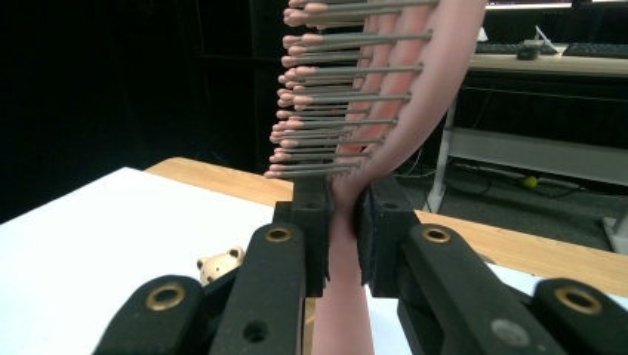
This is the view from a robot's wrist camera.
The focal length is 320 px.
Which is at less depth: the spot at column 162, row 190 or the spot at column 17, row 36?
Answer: The spot at column 162, row 190.
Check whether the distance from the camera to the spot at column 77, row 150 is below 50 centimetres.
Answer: No.
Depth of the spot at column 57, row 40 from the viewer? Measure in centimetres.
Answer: Approximately 98.4 centimetres.
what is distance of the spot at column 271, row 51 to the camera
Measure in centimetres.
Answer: Approximately 140.1 centimetres.
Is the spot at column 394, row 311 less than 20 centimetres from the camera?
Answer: No.
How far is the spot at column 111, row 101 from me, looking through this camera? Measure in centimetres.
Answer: Approximately 116.4 centimetres.
